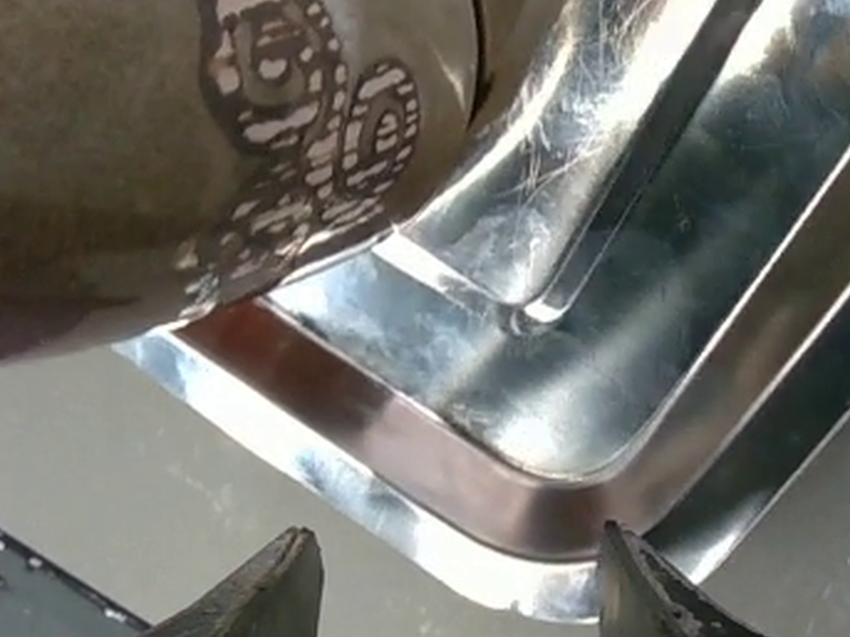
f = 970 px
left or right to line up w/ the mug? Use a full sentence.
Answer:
To center on the mug, the arm must translate left.
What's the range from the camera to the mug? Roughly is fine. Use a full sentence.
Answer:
The mug is at a depth of 0.08m.
